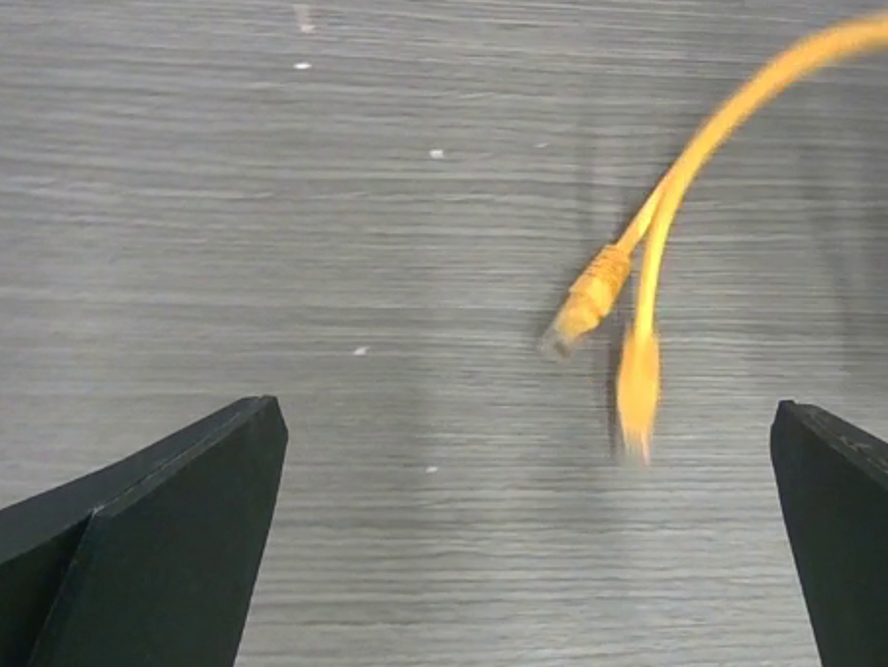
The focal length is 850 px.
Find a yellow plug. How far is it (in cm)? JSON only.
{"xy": [600, 279], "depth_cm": 28.5}
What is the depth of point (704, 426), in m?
0.288
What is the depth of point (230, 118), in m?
0.287
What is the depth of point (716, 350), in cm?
29.3
